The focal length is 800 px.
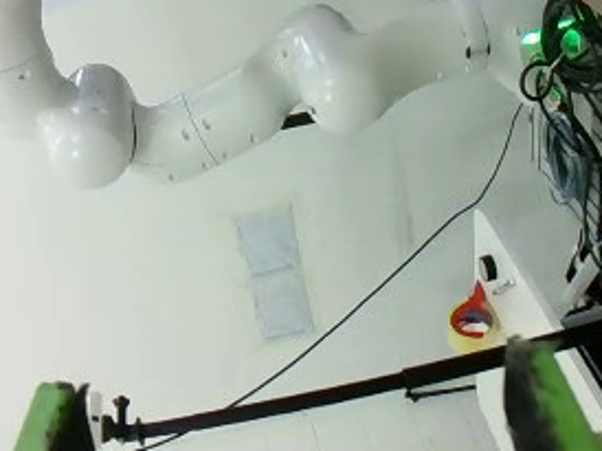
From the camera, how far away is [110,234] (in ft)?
8.026

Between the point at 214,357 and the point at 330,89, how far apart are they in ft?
6.652

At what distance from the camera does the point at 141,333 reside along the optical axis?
2.719 meters

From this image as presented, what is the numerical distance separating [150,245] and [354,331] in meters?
0.821

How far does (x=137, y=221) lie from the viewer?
95.78 inches

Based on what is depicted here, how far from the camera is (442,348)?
9.548 feet

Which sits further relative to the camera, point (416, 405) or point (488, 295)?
point (416, 405)

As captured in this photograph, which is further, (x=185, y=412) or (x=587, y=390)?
(x=185, y=412)

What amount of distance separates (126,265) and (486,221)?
4.809 ft

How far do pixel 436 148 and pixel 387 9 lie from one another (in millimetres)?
537

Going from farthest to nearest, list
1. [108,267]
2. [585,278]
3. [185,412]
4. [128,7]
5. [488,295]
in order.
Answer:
[185,412] > [108,267] > [128,7] > [488,295] > [585,278]

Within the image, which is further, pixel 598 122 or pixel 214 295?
pixel 214 295

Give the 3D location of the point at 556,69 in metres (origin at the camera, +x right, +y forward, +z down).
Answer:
(0.336, 0.983, -0.201)

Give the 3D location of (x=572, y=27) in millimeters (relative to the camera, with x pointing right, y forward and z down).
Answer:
(352, 957, -251)

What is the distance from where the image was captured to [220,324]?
9.043 ft

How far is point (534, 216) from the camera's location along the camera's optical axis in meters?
1.353

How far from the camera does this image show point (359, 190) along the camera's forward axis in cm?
250.9

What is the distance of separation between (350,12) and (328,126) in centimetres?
119.3

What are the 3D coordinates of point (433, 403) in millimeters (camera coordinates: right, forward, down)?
(573, 3346, 778)

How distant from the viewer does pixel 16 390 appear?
2.812m

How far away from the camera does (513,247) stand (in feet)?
4.272

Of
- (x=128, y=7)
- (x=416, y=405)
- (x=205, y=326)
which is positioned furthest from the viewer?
(x=416, y=405)

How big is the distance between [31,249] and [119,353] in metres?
0.545
